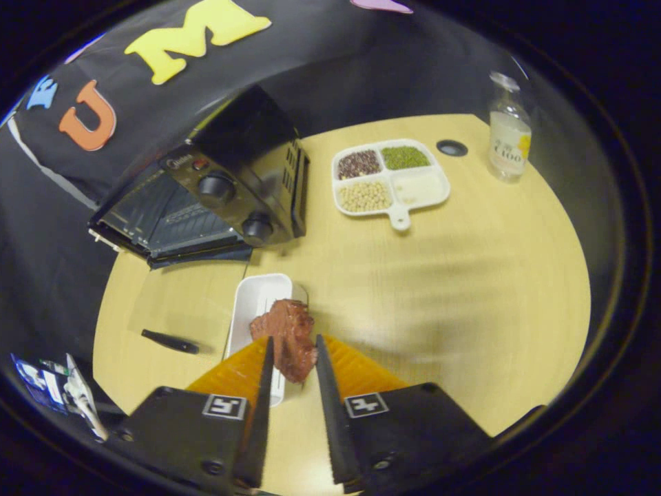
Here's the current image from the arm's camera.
Which one is less deep in the scene, the spot at 306,224 or the spot at 394,128?
Answer: spot at 306,224
In this picture, how far from the camera is the spot at 181,123, in meters? Number only.
Answer: 0.411
Where along the depth axis is the spot at 349,101, counting from the camera, in meters? Number only.
Answer: 0.428
Depth-wise, which is further back, the spot at 444,120 or the spot at 421,242?
Answer: spot at 444,120
Depth reading at the spot at 120,282, in meters? Number only.
Answer: 0.416
